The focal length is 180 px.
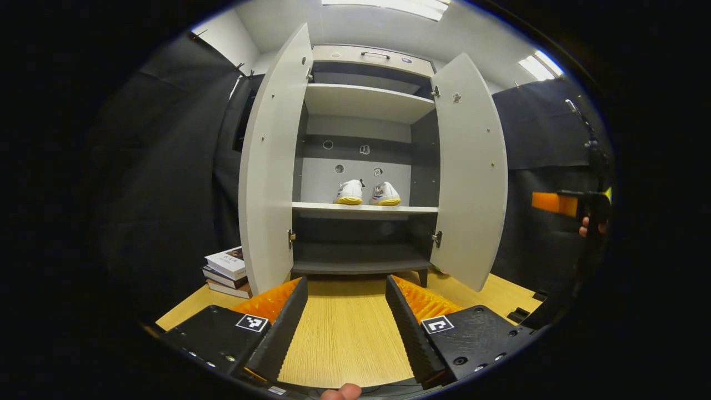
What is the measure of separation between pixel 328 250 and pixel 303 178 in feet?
1.120

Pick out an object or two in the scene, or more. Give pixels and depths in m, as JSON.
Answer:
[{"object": "grey shoe cabinet", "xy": [364, 102], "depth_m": 0.557}]

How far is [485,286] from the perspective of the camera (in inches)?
19.80

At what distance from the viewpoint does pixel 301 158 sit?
632 millimetres

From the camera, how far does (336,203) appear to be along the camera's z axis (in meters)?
0.498

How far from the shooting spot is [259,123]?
0.233 metres

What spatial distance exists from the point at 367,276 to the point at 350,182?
46.1cm

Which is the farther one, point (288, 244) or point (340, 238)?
point (340, 238)

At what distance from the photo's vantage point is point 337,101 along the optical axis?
0.551 metres

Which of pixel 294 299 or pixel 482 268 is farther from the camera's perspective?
pixel 482 268

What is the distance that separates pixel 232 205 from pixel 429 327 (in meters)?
1.039

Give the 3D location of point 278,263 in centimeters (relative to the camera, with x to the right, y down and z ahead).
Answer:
(-19.1, 17.8, 38.9)

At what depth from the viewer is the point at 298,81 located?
0.365 meters

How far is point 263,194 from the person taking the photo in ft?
0.982

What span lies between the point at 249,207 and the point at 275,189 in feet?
0.432

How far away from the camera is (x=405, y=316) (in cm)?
9.0

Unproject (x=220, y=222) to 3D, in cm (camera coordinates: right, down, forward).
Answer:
(-77.9, 14.4, 80.9)

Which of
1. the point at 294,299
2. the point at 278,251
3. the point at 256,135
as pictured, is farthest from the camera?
the point at 278,251
